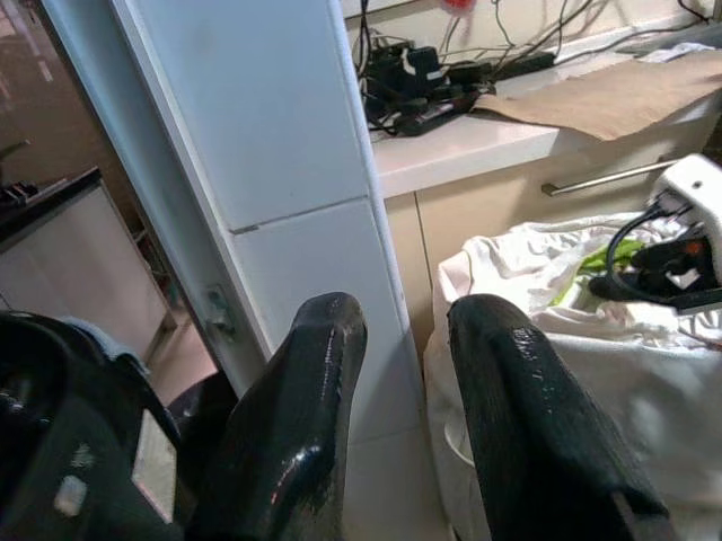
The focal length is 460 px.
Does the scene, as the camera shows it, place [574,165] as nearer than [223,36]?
No

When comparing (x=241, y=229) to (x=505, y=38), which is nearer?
(x=241, y=229)

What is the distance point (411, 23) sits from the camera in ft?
3.275

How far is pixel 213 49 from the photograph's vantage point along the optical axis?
31.6cm

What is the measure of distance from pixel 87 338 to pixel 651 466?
42.5 centimetres

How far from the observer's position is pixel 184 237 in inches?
14.75

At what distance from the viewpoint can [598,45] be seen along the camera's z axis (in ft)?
3.543

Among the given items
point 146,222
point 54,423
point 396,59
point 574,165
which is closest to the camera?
point 54,423

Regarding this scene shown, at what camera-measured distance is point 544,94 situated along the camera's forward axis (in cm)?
81.5

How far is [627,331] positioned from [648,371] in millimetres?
143

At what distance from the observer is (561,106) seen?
706 mm

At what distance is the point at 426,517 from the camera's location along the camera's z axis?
1.894 feet

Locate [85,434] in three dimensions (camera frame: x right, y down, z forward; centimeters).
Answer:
(-17.6, 10.4, 28.9)

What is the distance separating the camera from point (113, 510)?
0.282 m

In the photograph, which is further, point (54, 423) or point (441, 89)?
point (441, 89)

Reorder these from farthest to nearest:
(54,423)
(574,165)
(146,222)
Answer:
(574,165) > (146,222) > (54,423)

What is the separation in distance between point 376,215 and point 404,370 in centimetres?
17.4

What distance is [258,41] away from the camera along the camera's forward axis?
320 millimetres

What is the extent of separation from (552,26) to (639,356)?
3.329 feet

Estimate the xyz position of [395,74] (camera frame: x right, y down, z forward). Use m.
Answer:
(0.066, -0.393, 0.908)

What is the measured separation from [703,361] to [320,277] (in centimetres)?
29.0

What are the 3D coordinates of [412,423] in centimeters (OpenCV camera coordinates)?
(5.5, 16.8, 50.5)

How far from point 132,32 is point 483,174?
470 millimetres
